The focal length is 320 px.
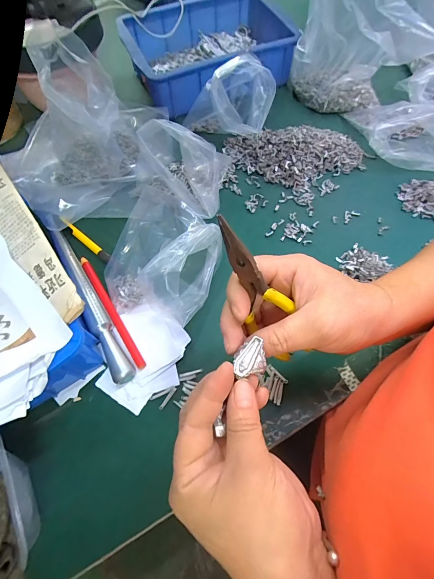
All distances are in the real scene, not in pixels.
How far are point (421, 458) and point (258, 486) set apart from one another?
8.4cm

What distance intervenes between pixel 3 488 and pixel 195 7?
682mm

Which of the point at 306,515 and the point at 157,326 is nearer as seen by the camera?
the point at 306,515

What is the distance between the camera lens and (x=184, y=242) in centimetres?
33.5

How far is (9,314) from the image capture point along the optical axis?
0.273 m

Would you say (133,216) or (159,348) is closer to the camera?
(159,348)

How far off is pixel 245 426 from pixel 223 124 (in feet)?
1.288

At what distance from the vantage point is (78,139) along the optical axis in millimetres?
426

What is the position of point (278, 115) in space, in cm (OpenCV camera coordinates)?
(10.5, -29.4, 52.2)

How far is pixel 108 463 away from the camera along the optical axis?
0.296 m

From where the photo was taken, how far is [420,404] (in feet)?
0.606

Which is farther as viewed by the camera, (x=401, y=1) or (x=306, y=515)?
(x=401, y=1)

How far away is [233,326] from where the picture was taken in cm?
21.7

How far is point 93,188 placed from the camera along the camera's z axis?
413mm

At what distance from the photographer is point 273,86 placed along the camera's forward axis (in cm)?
43.0

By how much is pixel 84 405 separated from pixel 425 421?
0.287 meters

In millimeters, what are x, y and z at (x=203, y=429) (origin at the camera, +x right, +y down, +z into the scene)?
(-7, 83, 190)

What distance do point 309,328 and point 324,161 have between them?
314 millimetres

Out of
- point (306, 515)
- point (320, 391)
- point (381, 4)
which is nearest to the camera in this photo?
point (306, 515)

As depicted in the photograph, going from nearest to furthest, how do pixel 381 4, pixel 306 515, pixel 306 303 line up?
pixel 306 515 → pixel 306 303 → pixel 381 4

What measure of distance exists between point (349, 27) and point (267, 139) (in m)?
0.168

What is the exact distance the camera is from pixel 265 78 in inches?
16.63

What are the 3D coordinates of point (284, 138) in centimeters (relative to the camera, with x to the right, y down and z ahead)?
(9.4, -20.8, 42.5)
